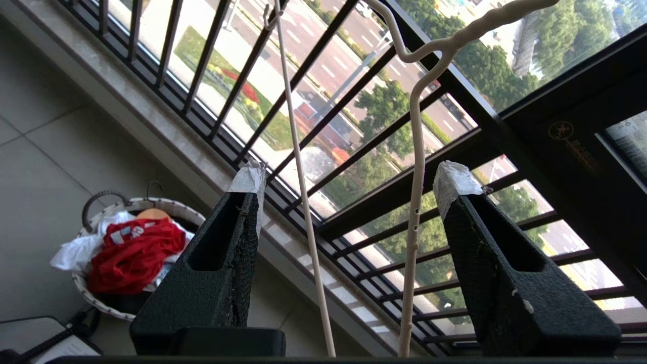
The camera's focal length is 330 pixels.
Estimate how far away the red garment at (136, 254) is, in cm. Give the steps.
Real size: about 18.2 cm
Opposite edges: (136, 219), (136, 293)
Apparent size = 293 - 219 = 74 px
Depth = focal length * real size / apparent size = 330 * 18.2 / 74 = 81.2 cm
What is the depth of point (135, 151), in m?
1.162
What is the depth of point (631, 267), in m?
0.625
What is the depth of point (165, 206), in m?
0.912
